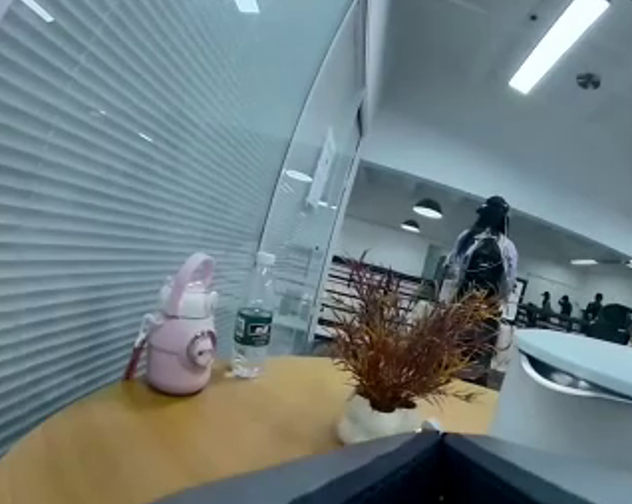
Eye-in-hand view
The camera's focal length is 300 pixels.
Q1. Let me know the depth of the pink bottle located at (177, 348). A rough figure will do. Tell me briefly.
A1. 0.4 m.

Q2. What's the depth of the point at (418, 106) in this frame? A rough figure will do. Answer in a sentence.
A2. It's 3.3 m away.

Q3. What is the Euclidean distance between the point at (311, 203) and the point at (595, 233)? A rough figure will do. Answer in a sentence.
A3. My estimate is 3.7 m.

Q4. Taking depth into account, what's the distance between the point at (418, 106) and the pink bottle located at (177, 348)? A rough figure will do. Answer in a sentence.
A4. The distance is about 3.6 m.

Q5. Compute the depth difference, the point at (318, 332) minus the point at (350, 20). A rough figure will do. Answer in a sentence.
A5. The point at (318, 332) is 2.0 m farther back.

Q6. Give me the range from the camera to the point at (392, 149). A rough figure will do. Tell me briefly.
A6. Roughly 3.3 m.

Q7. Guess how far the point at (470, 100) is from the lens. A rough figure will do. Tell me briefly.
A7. About 3.1 m from the camera.

